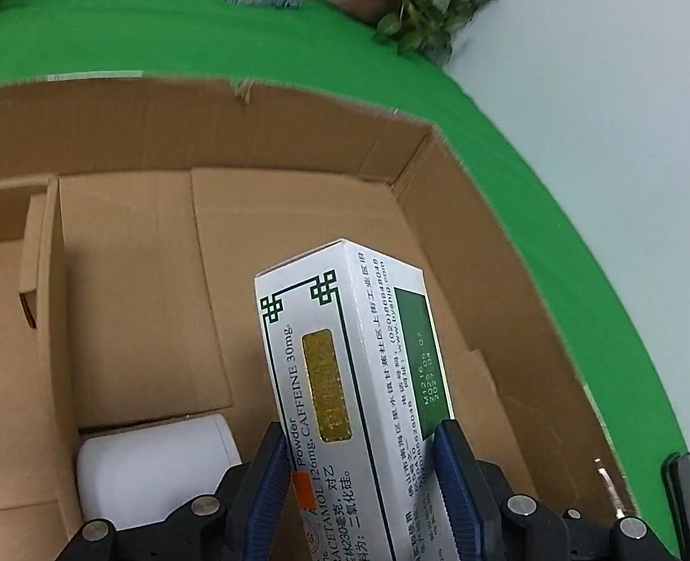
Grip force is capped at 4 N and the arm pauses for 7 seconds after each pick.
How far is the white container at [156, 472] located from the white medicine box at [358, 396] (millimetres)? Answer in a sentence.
The distance is about 73 millimeters.
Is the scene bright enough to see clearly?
Yes, the scene is evenly lit and the main objects are easy to see.
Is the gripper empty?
No, it is holding a white box with printed text.
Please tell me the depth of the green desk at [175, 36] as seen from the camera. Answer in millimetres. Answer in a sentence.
The camera is 389 millimeters from the green desk at [175, 36].
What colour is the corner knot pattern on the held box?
Green.
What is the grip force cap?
The grip force cap is 4 N.
